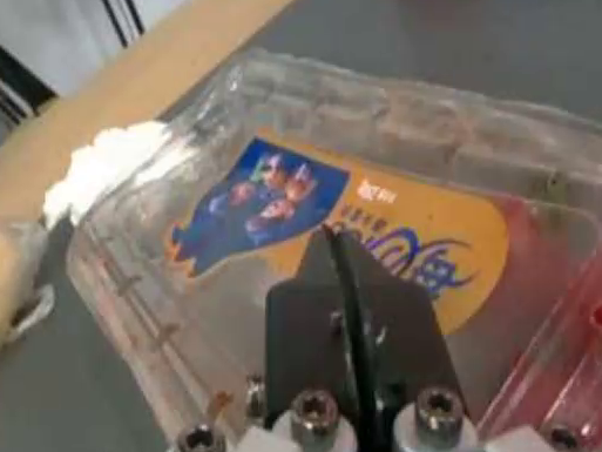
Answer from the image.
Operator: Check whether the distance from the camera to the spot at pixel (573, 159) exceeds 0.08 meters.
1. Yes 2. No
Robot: 1
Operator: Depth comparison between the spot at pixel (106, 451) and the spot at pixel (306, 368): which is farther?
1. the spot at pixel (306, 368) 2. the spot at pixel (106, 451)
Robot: 2
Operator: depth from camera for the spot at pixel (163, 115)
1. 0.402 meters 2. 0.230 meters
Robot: 1
